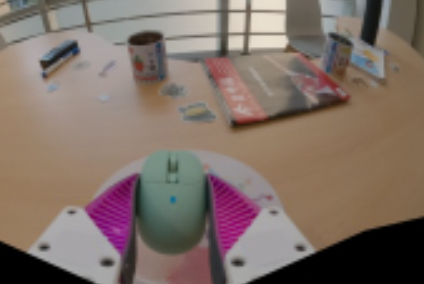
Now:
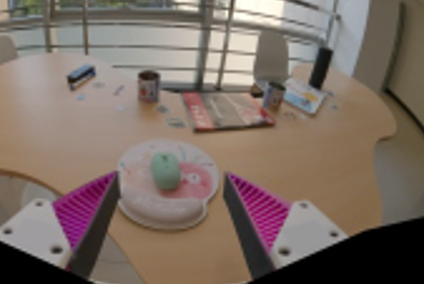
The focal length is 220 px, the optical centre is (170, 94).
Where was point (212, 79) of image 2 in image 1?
[237, 44]
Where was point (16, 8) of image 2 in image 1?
[8, 1]
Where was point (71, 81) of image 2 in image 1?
[44, 66]
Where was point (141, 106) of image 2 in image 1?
[140, 89]
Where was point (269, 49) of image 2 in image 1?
[299, 4]
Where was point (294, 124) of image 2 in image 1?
[369, 96]
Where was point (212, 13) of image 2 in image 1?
out of view
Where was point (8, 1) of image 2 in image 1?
out of view
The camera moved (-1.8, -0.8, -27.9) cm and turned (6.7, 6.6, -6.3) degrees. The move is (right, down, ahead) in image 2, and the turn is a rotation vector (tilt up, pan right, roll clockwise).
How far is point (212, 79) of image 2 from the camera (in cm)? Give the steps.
Match in image 1: (237, 44)
Lens distortion: small
Without the rotation = (237, 44) rotated by (-6.7, -6.6, 6.3) degrees = (213, 77)
Shift in y = 77 − 79 = -2 px, too small to triangulate
Estimated depth ≈ 222.7 cm
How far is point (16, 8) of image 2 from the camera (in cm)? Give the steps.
Match in image 1: (8, 1)
Lens distortion: too large to triangulate
Estimated depth ≈ 171.5 cm
